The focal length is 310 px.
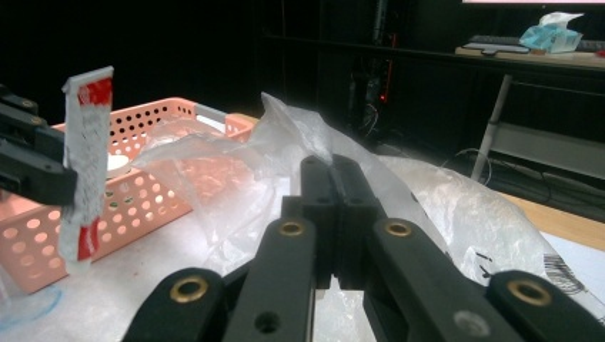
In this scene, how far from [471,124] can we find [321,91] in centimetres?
80.7

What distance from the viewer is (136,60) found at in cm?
100.7

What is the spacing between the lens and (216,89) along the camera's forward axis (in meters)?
1.299

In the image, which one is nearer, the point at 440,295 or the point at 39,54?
the point at 440,295

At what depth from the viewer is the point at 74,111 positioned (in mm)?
144

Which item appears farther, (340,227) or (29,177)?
(29,177)

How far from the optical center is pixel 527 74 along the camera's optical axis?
0.849 m

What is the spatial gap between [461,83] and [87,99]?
178.3 cm

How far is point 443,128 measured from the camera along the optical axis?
5.745 ft

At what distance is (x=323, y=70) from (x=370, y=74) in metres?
0.629

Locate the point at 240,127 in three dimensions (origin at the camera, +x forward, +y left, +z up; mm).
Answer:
(417, 83, 58)

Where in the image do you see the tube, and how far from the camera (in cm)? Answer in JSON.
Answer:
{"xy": [86, 164], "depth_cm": 16.2}

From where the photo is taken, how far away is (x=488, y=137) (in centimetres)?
146.7

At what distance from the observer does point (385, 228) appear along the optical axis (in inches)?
2.81

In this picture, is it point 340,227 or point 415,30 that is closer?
point 340,227

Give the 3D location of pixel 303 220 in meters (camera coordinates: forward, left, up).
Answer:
(0.075, 0.000, -0.012)

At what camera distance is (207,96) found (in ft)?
4.203

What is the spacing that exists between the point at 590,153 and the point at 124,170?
1688 millimetres
